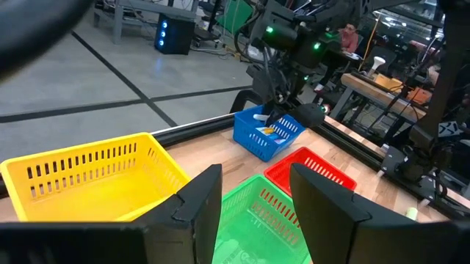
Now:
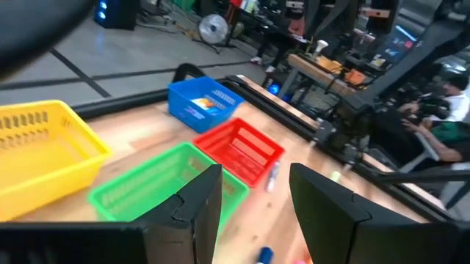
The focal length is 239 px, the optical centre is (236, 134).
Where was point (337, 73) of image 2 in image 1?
[397, 92]
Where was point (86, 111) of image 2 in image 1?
[163, 140]
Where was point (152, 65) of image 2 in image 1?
[204, 86]
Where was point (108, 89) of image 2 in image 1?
[165, 109]
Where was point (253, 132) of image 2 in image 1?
[319, 161]
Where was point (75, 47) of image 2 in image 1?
[137, 71]
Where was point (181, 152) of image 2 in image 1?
[253, 184]
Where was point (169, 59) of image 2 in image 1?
[219, 80]
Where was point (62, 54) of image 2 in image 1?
[127, 78]
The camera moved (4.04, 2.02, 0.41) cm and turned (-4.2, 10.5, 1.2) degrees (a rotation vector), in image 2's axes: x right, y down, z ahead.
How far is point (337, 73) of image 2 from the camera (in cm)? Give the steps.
Same point in image 1: (397, 92)
Lens distortion: small
Without the rotation = (397, 92) rotated by (4.2, -10.5, -1.2) degrees = (341, 76)
Shift in x = 341 − 337 = 4 px, too small to triangulate
Depth by eye ≈ 178.8 cm
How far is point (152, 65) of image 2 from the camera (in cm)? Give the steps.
Same point in image 1: (204, 86)
Lens distortion: small
Without the rotation = (204, 86) rotated by (4.2, -10.5, -1.2) degrees = (155, 66)
Shift in x = 155 − 152 = 3 px, too small to triangulate
Depth by eye ≈ 277.2 cm
